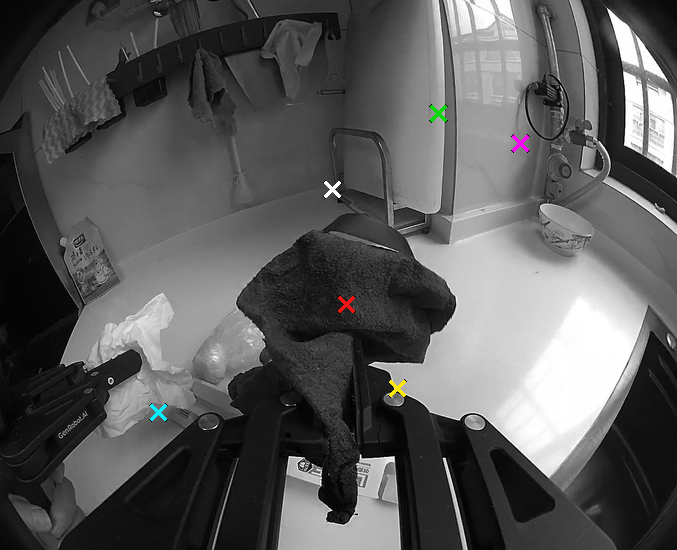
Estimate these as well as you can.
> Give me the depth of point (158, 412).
8.0 inches
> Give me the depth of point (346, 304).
4.3 inches
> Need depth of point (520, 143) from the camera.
13.0 inches
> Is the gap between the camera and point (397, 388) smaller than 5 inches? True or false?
False
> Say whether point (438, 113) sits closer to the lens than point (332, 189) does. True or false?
True
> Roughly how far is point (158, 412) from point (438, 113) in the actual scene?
17.7 inches
